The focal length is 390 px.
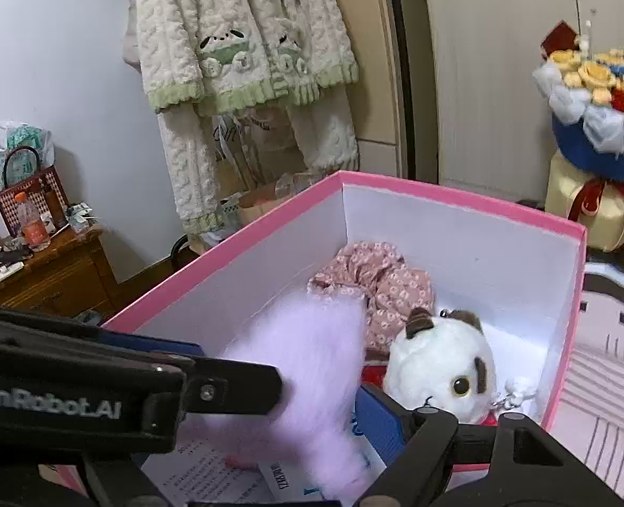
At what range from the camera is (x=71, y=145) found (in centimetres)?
115.5

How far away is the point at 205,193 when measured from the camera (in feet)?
3.144

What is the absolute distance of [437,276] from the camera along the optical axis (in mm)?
312

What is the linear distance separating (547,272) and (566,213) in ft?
1.619

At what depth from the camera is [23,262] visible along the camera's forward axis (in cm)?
84.3

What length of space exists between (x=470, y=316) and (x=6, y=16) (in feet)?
4.821

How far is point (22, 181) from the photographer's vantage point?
37.81 inches

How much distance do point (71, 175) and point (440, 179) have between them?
3.906 feet

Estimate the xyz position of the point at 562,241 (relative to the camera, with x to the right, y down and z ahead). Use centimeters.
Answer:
(16.7, -1.3, 22.4)

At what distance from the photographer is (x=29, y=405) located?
57mm

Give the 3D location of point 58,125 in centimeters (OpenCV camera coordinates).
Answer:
(-84.0, -47.0, 109.8)

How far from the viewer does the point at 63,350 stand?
6.7 cm

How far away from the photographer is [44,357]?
0.059 metres

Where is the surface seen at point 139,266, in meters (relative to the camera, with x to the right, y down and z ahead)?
(-0.697, 0.040, 1.491)

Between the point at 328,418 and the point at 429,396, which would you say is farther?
the point at 429,396

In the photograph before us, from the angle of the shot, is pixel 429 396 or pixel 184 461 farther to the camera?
pixel 184 461

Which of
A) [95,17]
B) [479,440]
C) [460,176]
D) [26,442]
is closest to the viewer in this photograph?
[26,442]

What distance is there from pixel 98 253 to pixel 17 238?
0.268 meters

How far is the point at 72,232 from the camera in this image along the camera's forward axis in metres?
0.957

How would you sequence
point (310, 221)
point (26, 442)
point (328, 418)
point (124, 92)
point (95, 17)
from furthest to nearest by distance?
point (124, 92), point (95, 17), point (310, 221), point (328, 418), point (26, 442)

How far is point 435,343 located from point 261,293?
132 millimetres

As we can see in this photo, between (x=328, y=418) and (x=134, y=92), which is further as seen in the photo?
(x=134, y=92)

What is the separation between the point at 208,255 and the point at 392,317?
0.133m
